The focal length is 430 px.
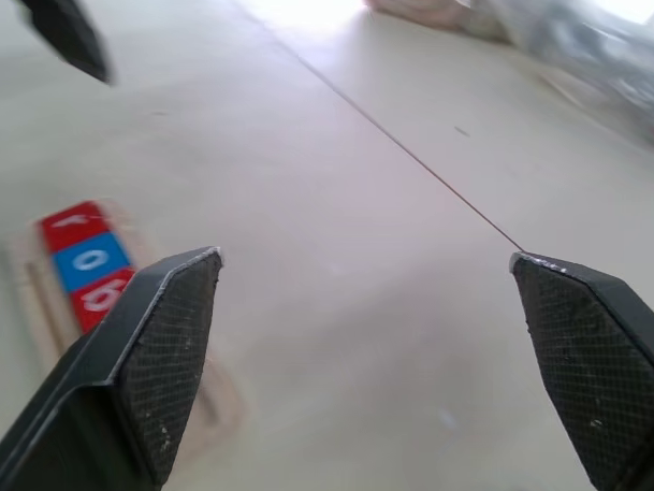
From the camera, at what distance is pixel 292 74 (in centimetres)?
36.0

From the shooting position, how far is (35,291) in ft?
0.722

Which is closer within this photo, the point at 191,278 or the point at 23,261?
the point at 191,278

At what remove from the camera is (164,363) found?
0.068 m

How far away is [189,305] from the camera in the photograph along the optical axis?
0.261 feet

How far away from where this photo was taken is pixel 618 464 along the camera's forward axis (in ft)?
0.210

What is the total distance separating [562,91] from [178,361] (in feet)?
1.181

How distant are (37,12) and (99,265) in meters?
0.128

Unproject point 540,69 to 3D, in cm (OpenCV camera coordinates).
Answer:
(17.3, -14.3, 34.0)

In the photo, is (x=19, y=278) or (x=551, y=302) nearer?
(x=551, y=302)

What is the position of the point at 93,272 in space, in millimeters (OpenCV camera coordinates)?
(-119, 14, 214)

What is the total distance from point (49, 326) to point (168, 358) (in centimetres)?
17.6

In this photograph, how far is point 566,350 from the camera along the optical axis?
7.8 centimetres

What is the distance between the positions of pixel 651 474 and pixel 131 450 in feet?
0.245

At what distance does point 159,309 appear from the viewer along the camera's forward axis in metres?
0.067

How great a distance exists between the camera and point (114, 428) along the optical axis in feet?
0.191

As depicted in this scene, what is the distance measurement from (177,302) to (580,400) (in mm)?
73

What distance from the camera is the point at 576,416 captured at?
0.074 m

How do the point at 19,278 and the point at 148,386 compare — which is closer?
the point at 148,386

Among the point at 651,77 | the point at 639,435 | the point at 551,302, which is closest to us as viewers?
the point at 639,435

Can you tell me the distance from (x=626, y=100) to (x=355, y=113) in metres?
0.200

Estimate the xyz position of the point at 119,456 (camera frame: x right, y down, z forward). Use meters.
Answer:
(-0.030, 0.030, 0.060)

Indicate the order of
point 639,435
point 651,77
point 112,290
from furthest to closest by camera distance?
point 651,77, point 112,290, point 639,435
